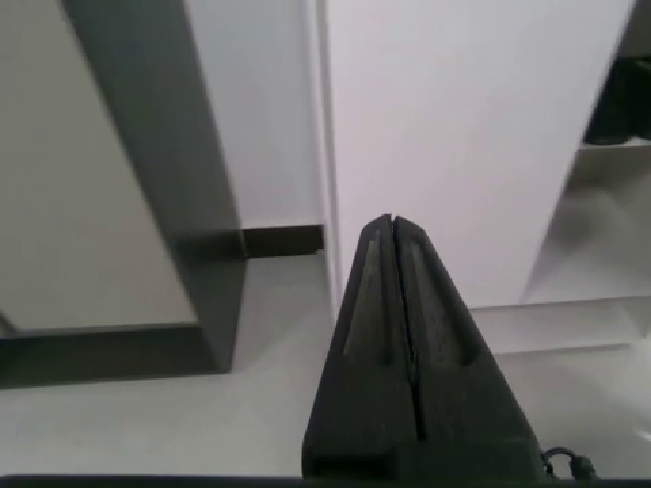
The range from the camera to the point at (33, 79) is 36.7 centimetres.
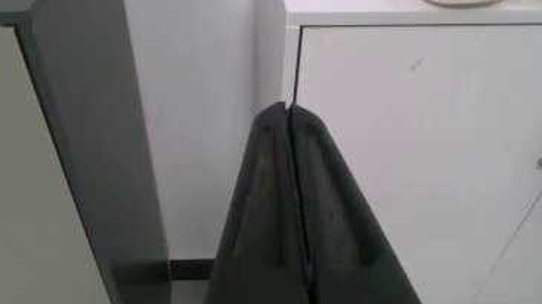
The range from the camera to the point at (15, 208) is 41.0 centimetres.
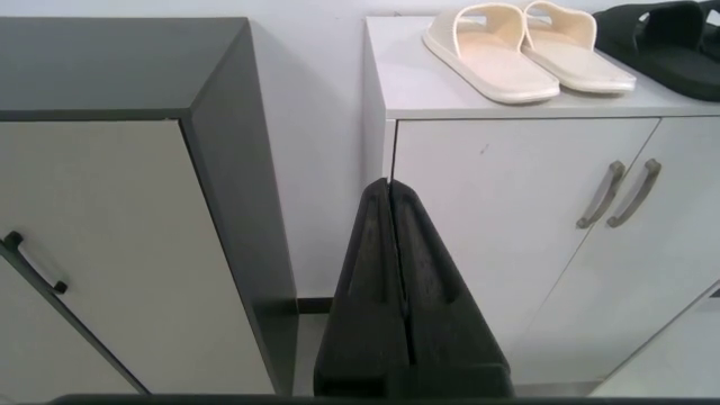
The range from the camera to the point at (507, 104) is 28.7 centimetres.
